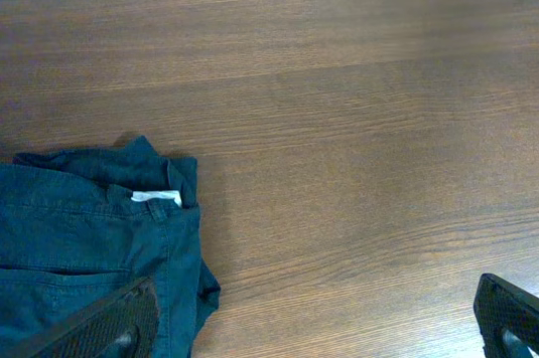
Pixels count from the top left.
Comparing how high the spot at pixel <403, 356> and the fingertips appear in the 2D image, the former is lower.
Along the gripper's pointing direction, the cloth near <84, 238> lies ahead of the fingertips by 19.3 centimetres.
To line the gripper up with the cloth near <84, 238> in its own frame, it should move 23.5 centimetres to the left and 12.6 centimetres down.
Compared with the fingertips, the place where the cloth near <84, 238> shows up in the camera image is higher.
